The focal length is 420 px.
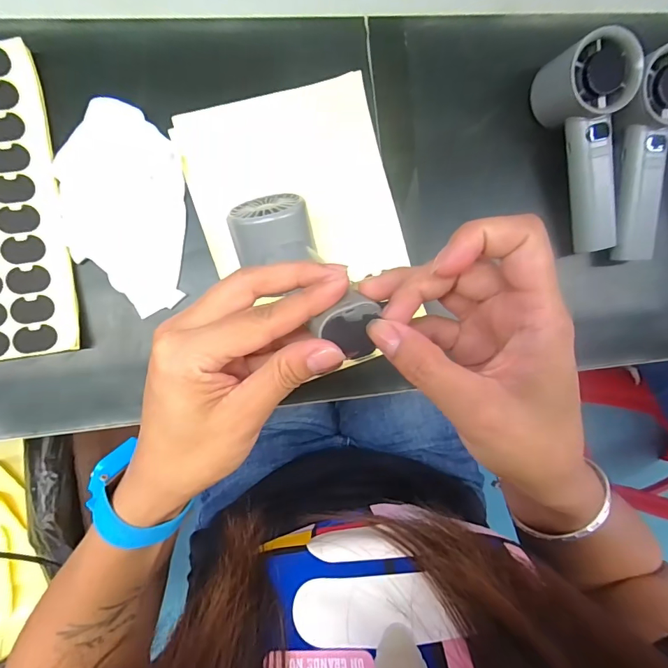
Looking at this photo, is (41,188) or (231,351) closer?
(231,351)

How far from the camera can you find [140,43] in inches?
12.34

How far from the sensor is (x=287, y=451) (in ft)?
1.462

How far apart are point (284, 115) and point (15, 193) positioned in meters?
0.206

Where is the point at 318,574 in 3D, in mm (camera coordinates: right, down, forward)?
(-8, 131, 229)

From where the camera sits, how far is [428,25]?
0.343 metres

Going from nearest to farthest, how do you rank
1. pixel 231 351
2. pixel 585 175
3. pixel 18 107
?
pixel 231 351, pixel 18 107, pixel 585 175

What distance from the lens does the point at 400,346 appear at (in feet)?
0.583

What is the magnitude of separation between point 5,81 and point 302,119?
21.1 cm

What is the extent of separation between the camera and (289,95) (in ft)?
1.091

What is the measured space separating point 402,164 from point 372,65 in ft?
0.268

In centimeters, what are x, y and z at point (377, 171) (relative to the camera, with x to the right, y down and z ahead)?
(3.6, -13.3, 34.5)

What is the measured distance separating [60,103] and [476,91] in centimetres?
32.5

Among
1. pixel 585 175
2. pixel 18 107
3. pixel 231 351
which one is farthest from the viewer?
pixel 585 175

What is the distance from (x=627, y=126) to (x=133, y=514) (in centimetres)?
43.7

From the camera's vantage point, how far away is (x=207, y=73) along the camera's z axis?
0.322m

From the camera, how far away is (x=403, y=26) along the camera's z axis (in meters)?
0.340

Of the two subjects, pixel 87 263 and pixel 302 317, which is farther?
pixel 87 263

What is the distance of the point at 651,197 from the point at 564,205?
0.064 meters

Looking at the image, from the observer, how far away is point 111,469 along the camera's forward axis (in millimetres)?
223

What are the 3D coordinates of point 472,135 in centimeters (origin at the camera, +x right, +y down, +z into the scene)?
(11.7, -16.8, 35.5)

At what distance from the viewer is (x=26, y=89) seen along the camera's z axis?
30.2cm
